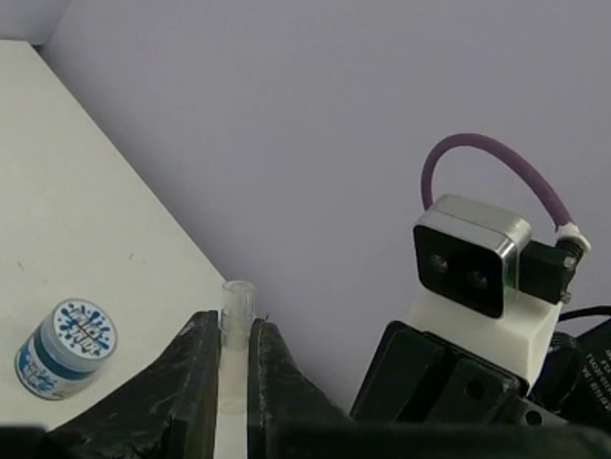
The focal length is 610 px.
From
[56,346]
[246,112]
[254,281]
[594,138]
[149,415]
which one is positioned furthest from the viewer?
[254,281]

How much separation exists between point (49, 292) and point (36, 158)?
19.8 centimetres

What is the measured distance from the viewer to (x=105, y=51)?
0.849 m

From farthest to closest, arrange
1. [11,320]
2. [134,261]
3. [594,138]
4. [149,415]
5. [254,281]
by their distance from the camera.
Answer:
[254,281], [134,261], [594,138], [11,320], [149,415]

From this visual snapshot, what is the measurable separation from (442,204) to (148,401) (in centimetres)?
18.9

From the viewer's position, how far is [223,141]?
81.5 centimetres

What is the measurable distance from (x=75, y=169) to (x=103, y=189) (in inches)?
1.63

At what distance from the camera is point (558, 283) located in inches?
9.39

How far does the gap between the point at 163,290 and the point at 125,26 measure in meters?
0.382

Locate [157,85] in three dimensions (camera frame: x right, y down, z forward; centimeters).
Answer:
(-20.6, -19.9, 83.1)

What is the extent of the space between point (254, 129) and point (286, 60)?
97 mm

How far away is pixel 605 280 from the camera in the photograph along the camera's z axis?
2.260 feet

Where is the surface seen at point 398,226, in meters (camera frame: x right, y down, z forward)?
(0.113, -0.003, 0.758)

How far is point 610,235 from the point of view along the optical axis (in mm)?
677

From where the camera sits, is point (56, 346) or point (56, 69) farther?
point (56, 69)

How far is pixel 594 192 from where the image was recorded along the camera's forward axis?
2.207 ft

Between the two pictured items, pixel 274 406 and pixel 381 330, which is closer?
pixel 274 406

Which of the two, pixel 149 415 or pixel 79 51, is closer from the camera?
pixel 149 415

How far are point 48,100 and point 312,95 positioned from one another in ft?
1.162

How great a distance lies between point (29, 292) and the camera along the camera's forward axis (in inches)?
22.30

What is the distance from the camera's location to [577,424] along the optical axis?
0.284 m

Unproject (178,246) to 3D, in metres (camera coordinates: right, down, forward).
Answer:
(-0.168, 0.022, 0.788)

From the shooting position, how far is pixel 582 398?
0.944 feet
